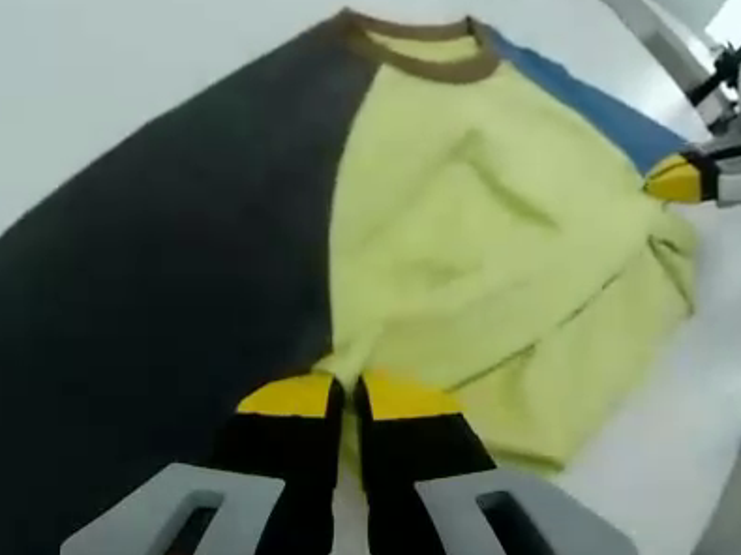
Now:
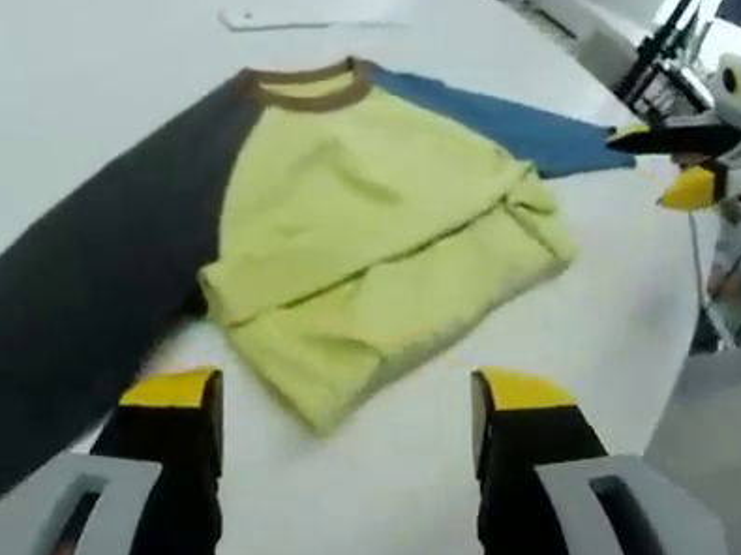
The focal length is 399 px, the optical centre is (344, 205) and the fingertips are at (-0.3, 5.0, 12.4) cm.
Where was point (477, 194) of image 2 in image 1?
[626, 220]
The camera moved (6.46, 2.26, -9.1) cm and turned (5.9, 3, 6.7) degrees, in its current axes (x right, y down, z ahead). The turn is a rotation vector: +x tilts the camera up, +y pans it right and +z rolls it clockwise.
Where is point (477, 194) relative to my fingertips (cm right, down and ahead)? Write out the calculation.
Same point in image 1: (626, 220)
Lens distortion: too large to triangulate
Depth by eye ≈ 31.4 cm
Right of the camera ≈ 10.9 cm
Down from the camera ≈ -0.9 cm
Offset = (right, down, depth) − fingertips = (10.9, -0.9, 31.4) − (-0.3, 5.0, 12.4) = (11.2, -5.9, 19.0) cm
Would the fingertips close on that exact spot? no
